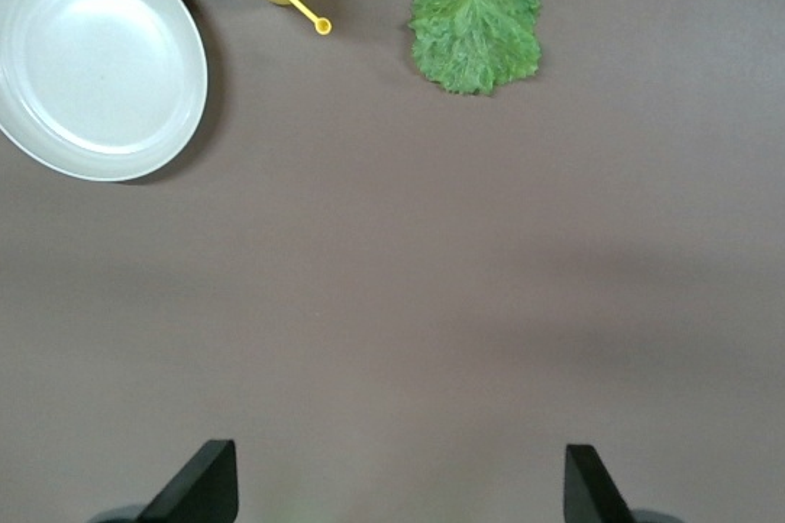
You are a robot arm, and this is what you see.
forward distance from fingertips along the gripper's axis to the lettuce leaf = 33.3 cm.
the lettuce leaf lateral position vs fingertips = Right by 4.2 cm.
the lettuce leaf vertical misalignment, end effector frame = Up by 22.6 cm.
